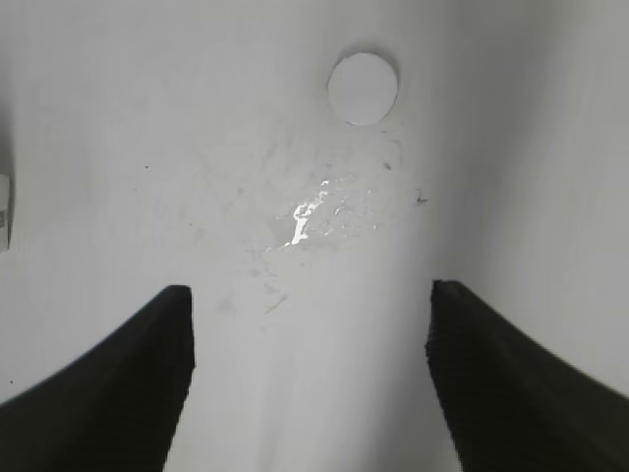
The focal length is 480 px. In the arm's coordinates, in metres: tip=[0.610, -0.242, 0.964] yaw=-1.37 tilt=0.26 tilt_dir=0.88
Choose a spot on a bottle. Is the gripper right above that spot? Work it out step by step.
Bottle: at (5, 210)
Where the gripper would land: (355, 194)
Offset right in the picture ~ -0.230 m
Offset up in the picture ~ -0.015 m
Picture right, in the arm's axes = (cos(yaw), sin(yaw)) = (cos(-1.37), sin(-1.37)) = (0.199, -0.980)
Picture up, in the arm's axes = (-sin(yaw), cos(yaw)) = (0.980, 0.199)
Move = offset right * picture right + offset up * picture up = -0.230 * (0.199, -0.980) + (-0.015) * (0.980, 0.199) = (-0.060, 0.222) m
Goal = tip + move = (0.610, -0.242) + (-0.060, 0.222) = (0.550, -0.020) m
Length of the move = sqrt((-0.060)**2 + 0.222**2) = 0.230 m
Lined up (within 0.02 m)? 0.230 >= 0.02, so no
